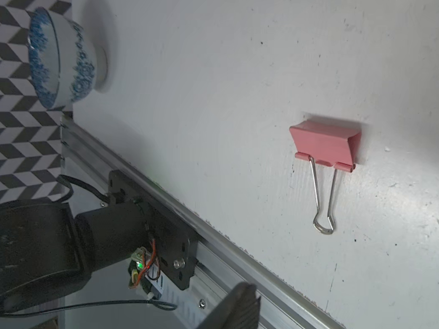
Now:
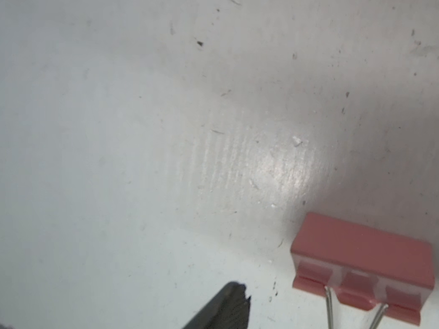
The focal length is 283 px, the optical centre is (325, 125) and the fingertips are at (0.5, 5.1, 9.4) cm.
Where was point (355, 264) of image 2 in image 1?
[317, 136]
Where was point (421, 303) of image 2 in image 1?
[349, 157]
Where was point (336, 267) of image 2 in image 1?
[312, 140]
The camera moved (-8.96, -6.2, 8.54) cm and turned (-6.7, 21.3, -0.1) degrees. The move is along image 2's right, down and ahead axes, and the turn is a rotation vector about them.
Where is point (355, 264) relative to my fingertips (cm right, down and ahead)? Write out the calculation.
In image 1: (317, 136)
Lens distortion: small
With the camera's turn undone = (317, 136) rotated by (6.7, -21.3, 0.1) degrees = (205, 102)
Shift in y = 102 - 264 = -162 px
Pixels from centre = 102 - 125 = -23 px
Depth = (focal length · move down - pixels from centre · move ahead) / shift = (283 · (-6.2) - (-23) · 8.54) / (-162) = (-1754.6 - (-196.42)) / (-162) = -1558.18 / (-162) = 9.6 cm
Right of the camera ≈ 1.0 cm
Down from the camera ≈ 4.4 cm
From the fingertips = (right, down, depth) - fingertips = (1.0, 4.4, 9.6) - (0.5, 5.1, 9.4) = (0.5, -0.7, 0.2) cm
Between the fingers? yes
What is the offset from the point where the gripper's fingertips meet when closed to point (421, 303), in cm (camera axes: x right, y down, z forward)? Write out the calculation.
In image 1: (349, 157)
Lens distortion: small
With the camera's turn undone = (349, 157) rotated by (6.7, -21.3, 0.1) degrees = (241, 124)
Shift in x = 241 - 421 = -180 px
Pixels from centre = 241 - 325 = -84 px
Depth = (focal length · move right - pixels from centre · move ahead) / shift = (283 · (-8.96) - (-84) · 8.54) / (-180) = (-2535.68 - (-717.36)) / (-180) = -1818.32 / (-180) = 10.1 cm
Right of the camera ≈ 3.4 cm
Down from the camera ≈ 5.9 cm
From the fingertips = (right, down, depth) - fingertips = (3.4, 5.9, 10.1) - (0.5, 5.1, 9.4) = (2.9, 0.8, 0.7) cm
Between the fingers? maybe
